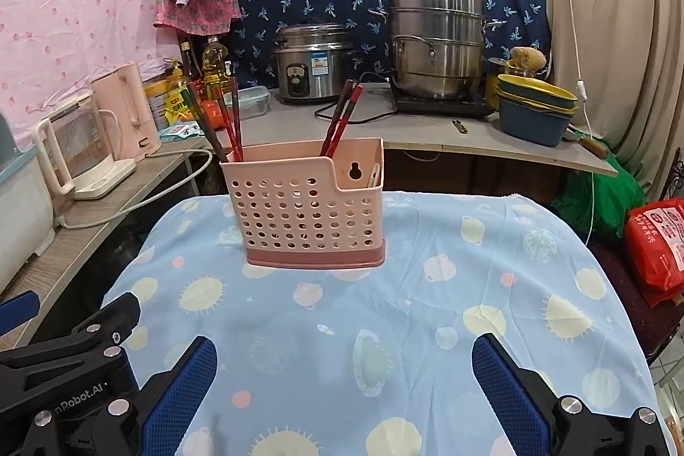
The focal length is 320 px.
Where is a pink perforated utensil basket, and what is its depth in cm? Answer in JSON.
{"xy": [307, 209], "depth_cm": 35.1}
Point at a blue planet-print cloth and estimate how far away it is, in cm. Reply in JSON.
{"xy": [346, 441], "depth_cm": 23.2}
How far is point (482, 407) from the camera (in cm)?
24.0
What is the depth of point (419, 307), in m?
0.332
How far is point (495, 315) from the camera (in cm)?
31.5
